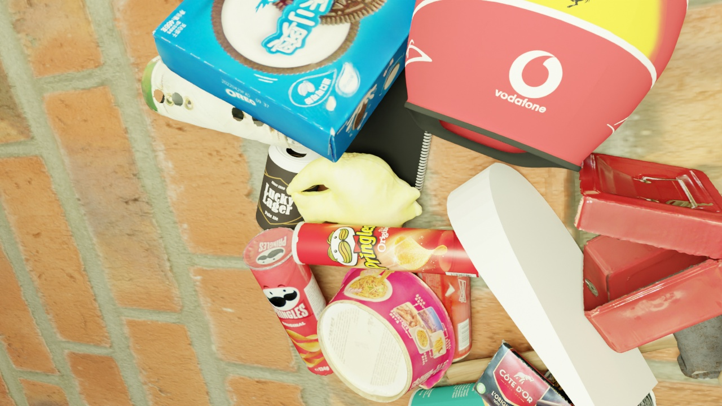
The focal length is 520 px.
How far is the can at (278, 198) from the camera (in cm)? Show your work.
Edge pixels: (291, 148), (275, 227)
Physical span across the view ≈ 10.5 cm
Span in the image = sqrt((291 - 275)^2 + (227 - 148)^2) = 81 px
Depth = focal length * physical span / span in the image = 520 * 10.5 / 81 = 67.4 cm
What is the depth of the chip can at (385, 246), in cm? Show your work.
Edge pixels: (292, 242), (468, 255)
Physical span across the view ≈ 20.1 cm
Span in the image = sqrt((468 - 292)^2 + (255 - 242)^2) = 176 px
Depth = focal length * physical span / span in the image = 520 * 20.1 / 176 = 59.4 cm
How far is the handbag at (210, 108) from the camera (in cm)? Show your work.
Edge pixels: (153, 58), (303, 151)
Physical span across the view ≈ 20.6 cm
Span in the image = sqrt((303 - 153)^2 + (151 - 58)^2) = 176 px
Depth = focal length * physical span / span in the image = 520 * 20.6 / 176 = 60.9 cm
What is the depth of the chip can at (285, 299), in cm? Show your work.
Edge pixels: (261, 232), (329, 374)
Physical span across the view ≈ 21.4 cm
Span in the image = sqrt((329 - 261)^2 + (374 - 232)^2) = 157 px
Depth = focal length * physical span / span in the image = 520 * 21.4 / 157 = 70.9 cm
